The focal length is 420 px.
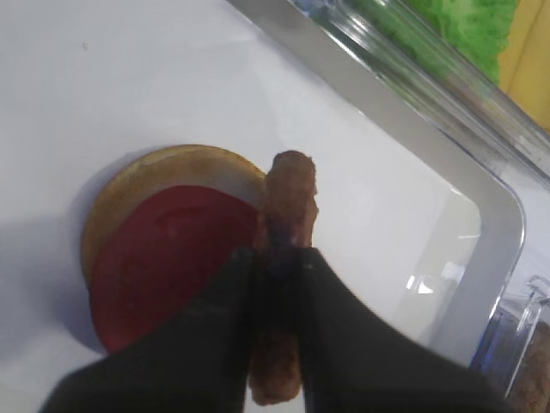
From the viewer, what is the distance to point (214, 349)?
66 millimetres

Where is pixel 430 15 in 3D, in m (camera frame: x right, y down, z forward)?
(0.063, -0.073, 0.175)

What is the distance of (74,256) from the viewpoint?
0.19 metres

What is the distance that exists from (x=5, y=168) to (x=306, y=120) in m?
0.14

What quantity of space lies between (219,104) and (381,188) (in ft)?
0.35

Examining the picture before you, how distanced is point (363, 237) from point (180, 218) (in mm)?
114

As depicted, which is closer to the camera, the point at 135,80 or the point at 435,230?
the point at 135,80

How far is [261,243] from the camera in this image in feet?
0.38

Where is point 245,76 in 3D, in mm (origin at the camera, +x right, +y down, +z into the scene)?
(-17, -60, 216)

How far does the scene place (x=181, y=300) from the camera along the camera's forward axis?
7.13 inches

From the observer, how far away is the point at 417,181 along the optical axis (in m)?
0.26

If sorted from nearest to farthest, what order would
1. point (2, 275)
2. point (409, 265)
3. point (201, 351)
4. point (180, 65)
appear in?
point (201, 351)
point (2, 275)
point (180, 65)
point (409, 265)

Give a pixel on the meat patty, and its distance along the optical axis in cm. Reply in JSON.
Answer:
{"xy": [286, 224], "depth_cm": 11.5}

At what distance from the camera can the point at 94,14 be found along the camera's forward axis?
0.19 m

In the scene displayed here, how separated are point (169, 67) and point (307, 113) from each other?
76mm

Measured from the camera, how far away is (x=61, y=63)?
18.3 cm

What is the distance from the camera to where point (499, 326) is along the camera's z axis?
24.6cm

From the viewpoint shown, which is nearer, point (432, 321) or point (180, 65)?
point (180, 65)
